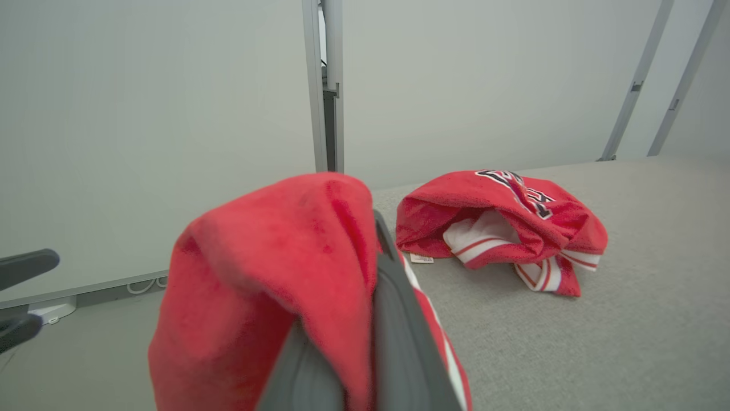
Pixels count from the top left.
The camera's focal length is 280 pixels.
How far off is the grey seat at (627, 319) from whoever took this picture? approximately 0.237 metres
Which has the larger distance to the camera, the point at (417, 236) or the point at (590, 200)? the point at (590, 200)
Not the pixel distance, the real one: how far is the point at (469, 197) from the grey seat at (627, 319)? approximately 0.180 metres
